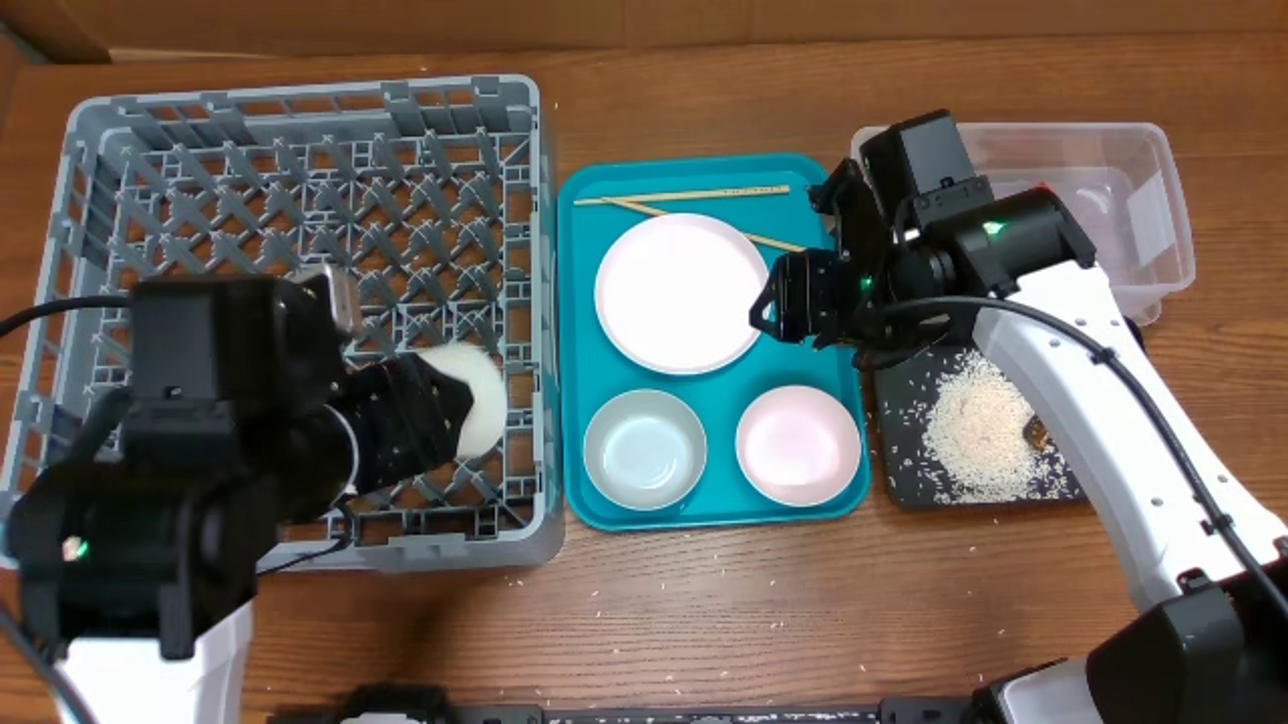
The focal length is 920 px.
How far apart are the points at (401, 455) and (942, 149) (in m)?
0.375
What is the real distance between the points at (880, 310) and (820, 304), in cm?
4.5
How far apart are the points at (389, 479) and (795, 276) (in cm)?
33.2
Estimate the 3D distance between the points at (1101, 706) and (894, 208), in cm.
31.6
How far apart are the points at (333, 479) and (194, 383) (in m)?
0.101
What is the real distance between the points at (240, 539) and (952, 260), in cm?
39.4
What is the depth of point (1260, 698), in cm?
43.7
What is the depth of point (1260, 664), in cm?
44.1
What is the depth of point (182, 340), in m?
0.397
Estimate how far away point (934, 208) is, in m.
0.571
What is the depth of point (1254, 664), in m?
0.442
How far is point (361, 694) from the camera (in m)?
0.700
